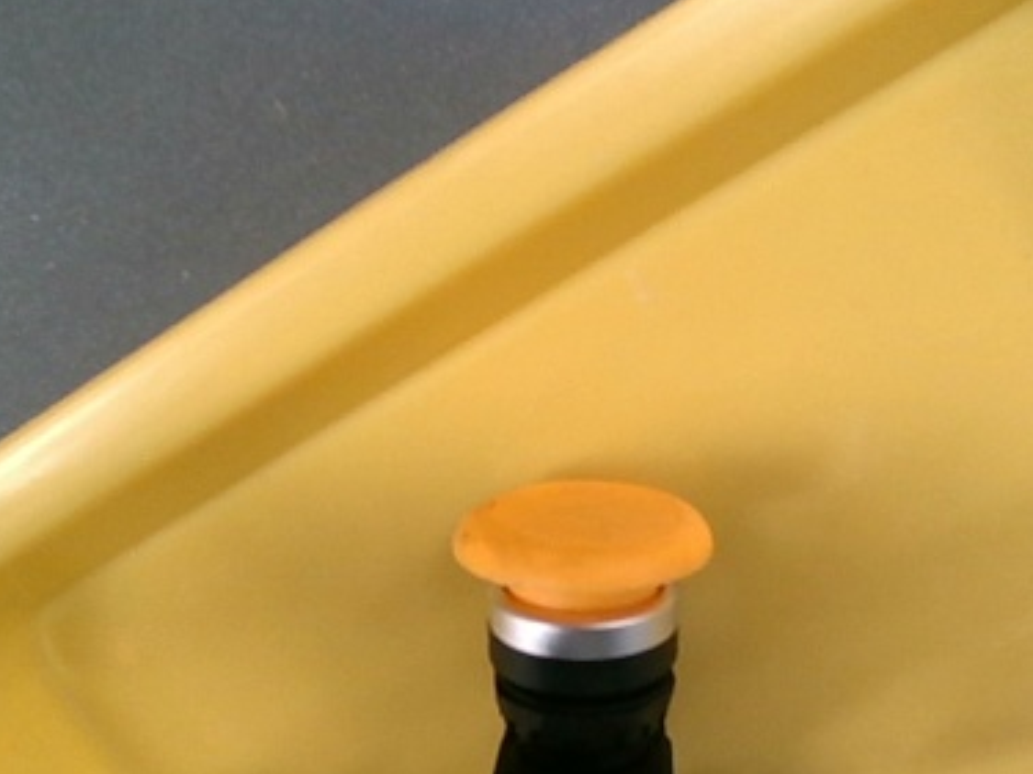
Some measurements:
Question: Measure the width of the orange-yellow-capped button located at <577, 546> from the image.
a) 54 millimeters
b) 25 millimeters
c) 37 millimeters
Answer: c) 37 millimeters

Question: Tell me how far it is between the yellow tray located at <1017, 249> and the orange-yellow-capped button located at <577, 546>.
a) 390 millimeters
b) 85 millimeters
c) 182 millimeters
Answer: b) 85 millimeters

